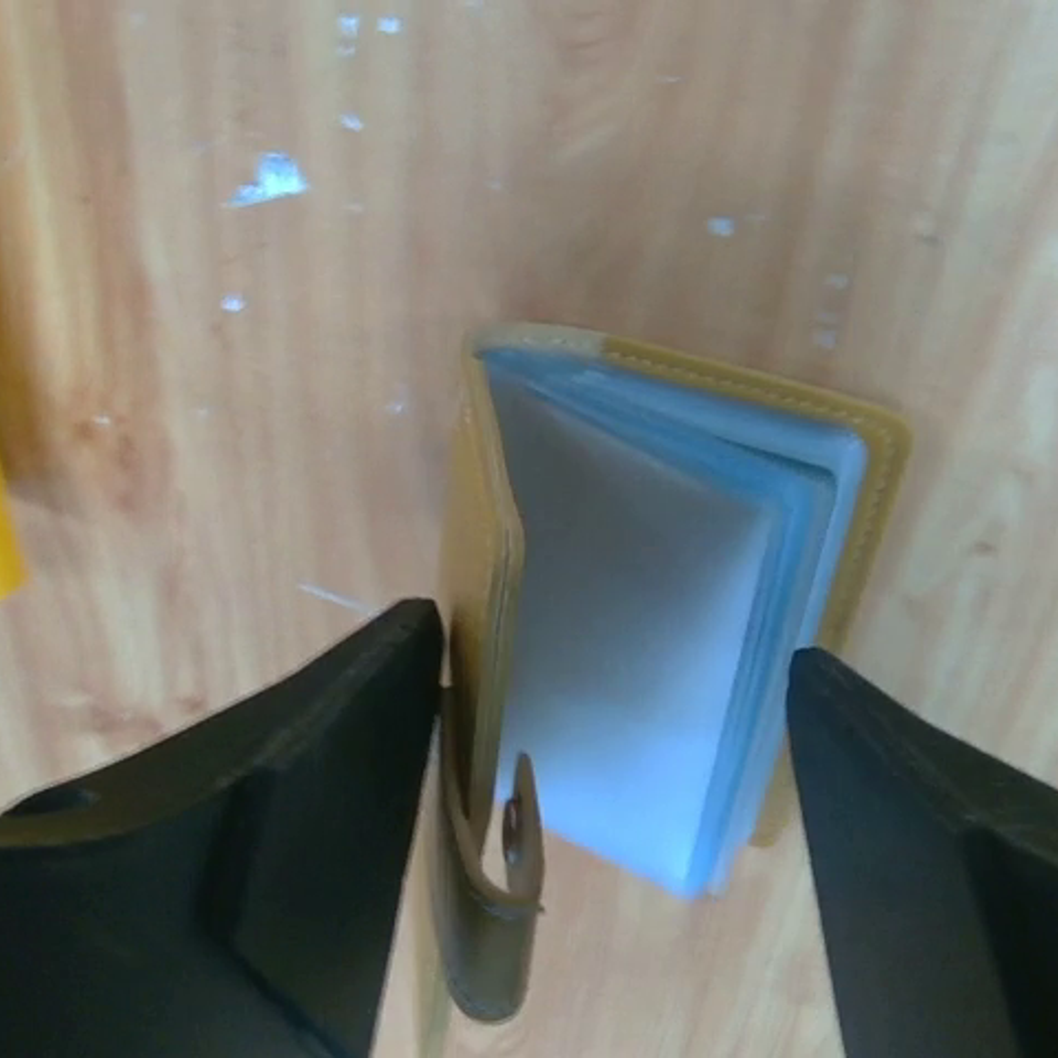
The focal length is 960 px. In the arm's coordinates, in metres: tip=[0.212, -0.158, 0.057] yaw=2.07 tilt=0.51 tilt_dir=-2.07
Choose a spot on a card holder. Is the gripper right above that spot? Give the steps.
Card holder: pixel (668, 494)
Spot straight below the gripper: (619, 625)
Offset right in the image ~ 0.007 m
Offset up in the image ~ 0.023 m
Image right, in the arm's axes = (cos(yaw), sin(yaw)) = (cos(2.07), sin(2.07)) = (-0.479, 0.878)
Image up, in the arm's axes = (-sin(yaw), cos(yaw)) = (-0.878, -0.479)
Move = offset right * image right + offset up * image up = 0.007 * (-0.479, 0.878) + 0.023 * (-0.878, -0.479) = (-0.024, -0.005) m
Goal = tip + move = (0.212, -0.158) + (-0.024, -0.005) = (0.188, -0.163) m
Length of the move = sqrt((-0.024)**2 + (-0.005)**2) = 0.025 m
Lined up (within 0.02 m)? 0.025 >= 0.02, so no
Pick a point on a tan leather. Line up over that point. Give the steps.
Tan leather: pixel (488, 913)
Spot straight below the gripper: (619, 625)
Offset right in the image ~ -0.003 m
Offset up in the image ~ -0.018 m
Image right, in the arm's axes = (cos(yaw), sin(yaw)) = (cos(2.07), sin(2.07)) = (-0.479, 0.878)
Image up, in the arm's axes = (-sin(yaw), cos(yaw)) = (-0.878, -0.479)
Move = offset right * image right + offset up * image up = -0.003 * (-0.479, 0.878) + (-0.018) * (-0.878, -0.479) = (0.017, 0.006) m
Goal = tip + move = (0.212, -0.158) + (0.017, 0.006) = (0.229, -0.152) m
Length of the move = sqrt(0.017**2 + 0.006**2) = 0.018 m
Lined up before the move (within 0.02 m)? 0.018 < 0.02, so yes
